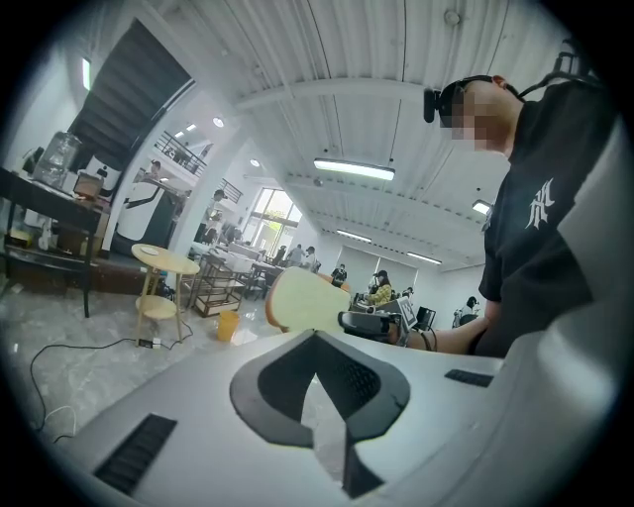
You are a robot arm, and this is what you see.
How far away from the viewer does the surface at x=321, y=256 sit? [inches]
206.3 inches
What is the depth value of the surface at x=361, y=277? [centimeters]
485.7 centimeters
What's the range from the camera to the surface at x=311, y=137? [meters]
1.958 meters
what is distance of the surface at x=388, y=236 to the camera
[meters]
4.359 meters
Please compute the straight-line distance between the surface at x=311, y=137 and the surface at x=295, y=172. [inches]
46.3 inches
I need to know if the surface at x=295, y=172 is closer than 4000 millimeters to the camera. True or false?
true
